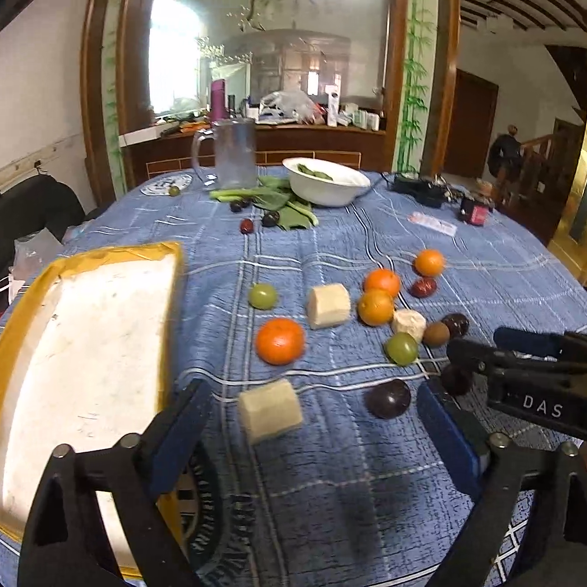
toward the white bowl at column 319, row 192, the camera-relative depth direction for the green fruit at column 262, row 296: farther
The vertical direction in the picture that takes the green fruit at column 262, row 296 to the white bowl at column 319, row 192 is up.
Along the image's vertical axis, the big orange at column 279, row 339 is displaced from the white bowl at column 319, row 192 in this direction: down.
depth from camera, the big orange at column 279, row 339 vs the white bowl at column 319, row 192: closer
